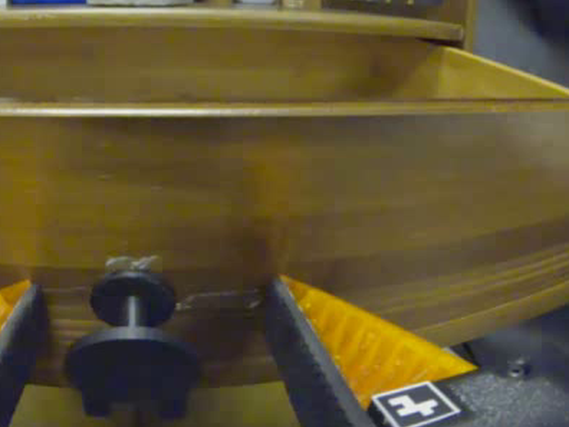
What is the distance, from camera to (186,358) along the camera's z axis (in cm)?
12.2

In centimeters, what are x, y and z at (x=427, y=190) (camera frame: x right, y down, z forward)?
(5.1, -0.7, 15.9)

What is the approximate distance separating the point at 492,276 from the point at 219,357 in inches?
5.02

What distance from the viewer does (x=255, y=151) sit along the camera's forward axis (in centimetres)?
13.1

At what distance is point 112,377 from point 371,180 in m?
0.10

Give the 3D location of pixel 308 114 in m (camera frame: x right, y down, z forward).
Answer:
(0.007, -0.032, 0.129)

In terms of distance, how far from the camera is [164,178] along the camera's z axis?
0.13 meters

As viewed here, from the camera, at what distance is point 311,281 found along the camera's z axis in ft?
0.55

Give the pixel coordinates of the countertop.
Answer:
[151,17]

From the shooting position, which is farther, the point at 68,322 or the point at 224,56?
the point at 224,56

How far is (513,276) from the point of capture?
0.21 metres

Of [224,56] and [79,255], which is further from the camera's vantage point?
[224,56]

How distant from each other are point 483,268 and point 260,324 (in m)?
0.10

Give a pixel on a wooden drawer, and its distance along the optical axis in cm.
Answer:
(137, 187), 12.7 cm

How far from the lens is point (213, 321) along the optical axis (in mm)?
165

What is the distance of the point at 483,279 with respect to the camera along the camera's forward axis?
201 millimetres

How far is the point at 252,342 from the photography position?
6.97 inches

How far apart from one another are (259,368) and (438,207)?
102 mm

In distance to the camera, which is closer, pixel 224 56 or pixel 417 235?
pixel 417 235
